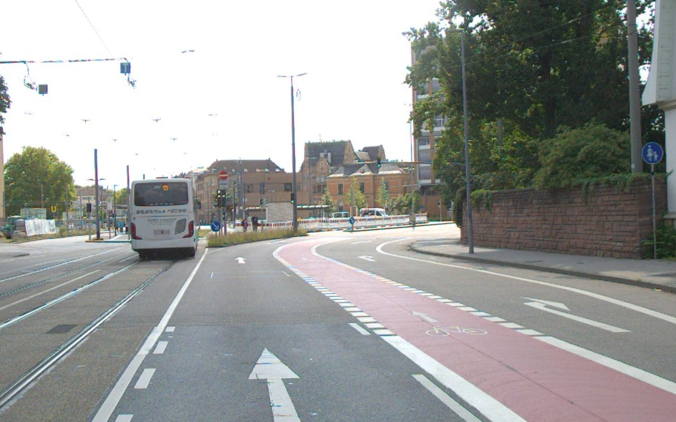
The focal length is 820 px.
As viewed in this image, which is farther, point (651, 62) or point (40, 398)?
point (651, 62)

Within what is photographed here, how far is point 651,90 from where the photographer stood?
80.4 feet

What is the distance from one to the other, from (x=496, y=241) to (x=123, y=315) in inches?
1025

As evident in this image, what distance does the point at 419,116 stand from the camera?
59.0 metres

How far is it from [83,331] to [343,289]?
737 cm

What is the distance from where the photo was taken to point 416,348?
31.2 ft

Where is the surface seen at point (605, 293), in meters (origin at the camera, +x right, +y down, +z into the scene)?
(5.07, 1.50, 15.95)

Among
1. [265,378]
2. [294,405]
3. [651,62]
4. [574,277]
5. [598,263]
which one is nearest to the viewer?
[294,405]

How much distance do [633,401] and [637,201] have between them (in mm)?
19048

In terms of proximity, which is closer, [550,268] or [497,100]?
[550,268]

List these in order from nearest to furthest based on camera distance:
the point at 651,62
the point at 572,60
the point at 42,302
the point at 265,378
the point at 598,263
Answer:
1. the point at 265,378
2. the point at 42,302
3. the point at 598,263
4. the point at 651,62
5. the point at 572,60

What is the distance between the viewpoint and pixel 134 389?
7410mm

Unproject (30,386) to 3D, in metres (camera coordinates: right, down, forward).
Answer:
(-2.91, 1.59, 7.63)

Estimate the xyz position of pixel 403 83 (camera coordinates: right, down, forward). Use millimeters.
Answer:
(4634, -8617, 58922)

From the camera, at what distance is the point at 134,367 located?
845 cm

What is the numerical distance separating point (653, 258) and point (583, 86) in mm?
14369

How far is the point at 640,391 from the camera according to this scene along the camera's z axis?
7.15m

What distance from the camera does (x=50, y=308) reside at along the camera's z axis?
15.1 m

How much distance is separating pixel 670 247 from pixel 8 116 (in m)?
25.9

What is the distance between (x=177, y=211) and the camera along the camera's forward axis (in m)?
33.0

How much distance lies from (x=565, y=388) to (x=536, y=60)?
32135mm

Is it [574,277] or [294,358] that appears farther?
[574,277]

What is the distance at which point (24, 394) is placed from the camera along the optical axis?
7.25 meters
